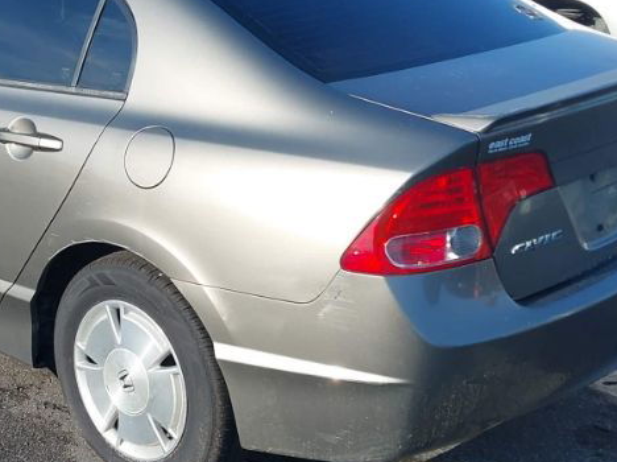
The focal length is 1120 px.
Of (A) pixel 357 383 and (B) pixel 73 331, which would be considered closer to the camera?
(A) pixel 357 383

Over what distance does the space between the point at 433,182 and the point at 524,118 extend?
326 millimetres

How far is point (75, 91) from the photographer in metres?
3.23

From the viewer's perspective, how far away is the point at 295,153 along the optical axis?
274 centimetres

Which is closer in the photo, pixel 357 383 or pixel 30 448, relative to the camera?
pixel 357 383

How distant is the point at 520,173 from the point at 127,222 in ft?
3.34

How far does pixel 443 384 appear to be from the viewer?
8.88 ft

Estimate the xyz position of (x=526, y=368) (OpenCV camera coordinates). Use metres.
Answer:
(0.54, 0.34, 2.86)

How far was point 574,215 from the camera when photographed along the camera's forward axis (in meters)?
2.98

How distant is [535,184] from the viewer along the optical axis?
2.84m

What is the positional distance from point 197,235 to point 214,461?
0.63 meters

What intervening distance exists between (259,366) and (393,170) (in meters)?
0.60

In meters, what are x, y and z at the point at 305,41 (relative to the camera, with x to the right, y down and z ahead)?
(-0.01, -0.52, 3.10)

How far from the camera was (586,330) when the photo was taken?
2995 mm

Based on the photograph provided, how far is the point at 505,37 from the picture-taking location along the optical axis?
3.50m

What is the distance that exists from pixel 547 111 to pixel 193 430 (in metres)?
1.24

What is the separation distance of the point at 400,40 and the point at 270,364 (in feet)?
3.53

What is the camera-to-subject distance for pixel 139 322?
308 cm

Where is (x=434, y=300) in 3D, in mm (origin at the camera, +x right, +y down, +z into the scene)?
(290, 161, 2660)

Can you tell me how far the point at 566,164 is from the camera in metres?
2.93

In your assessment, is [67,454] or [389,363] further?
[67,454]
